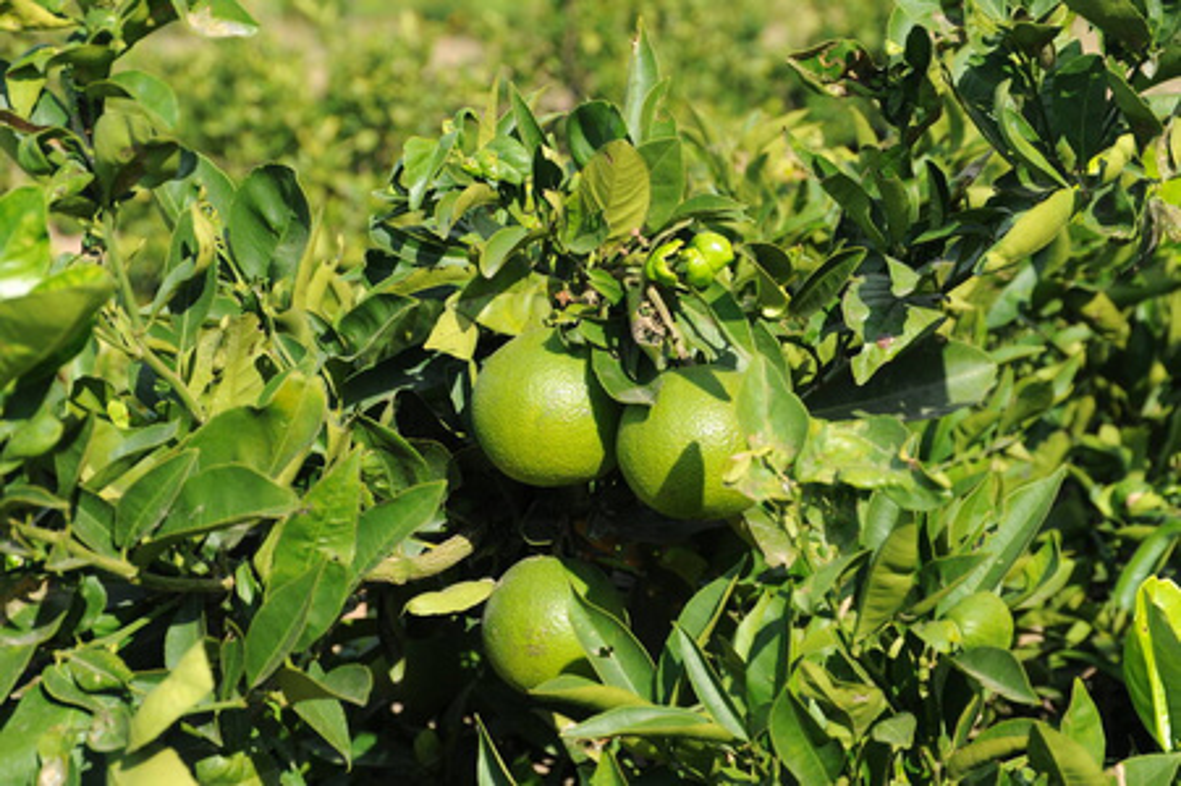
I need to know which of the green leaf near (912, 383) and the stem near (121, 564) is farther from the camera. the green leaf
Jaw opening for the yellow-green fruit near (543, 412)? 7.5 cm
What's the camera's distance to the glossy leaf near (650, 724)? 87.6 cm
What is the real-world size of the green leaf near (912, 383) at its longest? 9.9 cm
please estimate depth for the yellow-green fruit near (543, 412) 91.3 cm
